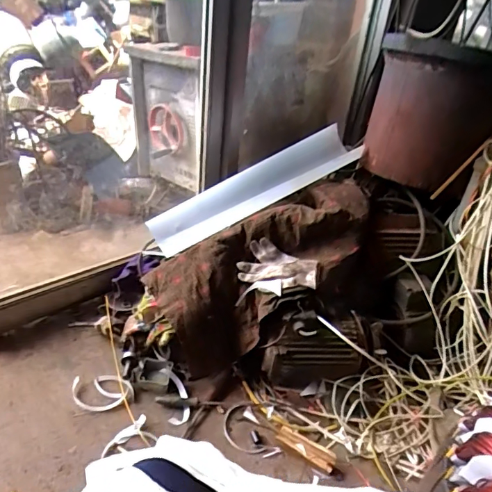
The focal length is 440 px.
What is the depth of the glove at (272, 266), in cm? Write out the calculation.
Opposite edges: (236, 263), (317, 275)
Physical size ~ 19.7 cm
Apparent size = sqrt((317 - 236)**2 + (275 - 263)**2) = 82 px
Depth = focal length * physical size / apparent size = 440 * 19.7 / 82 = 105.7 cm
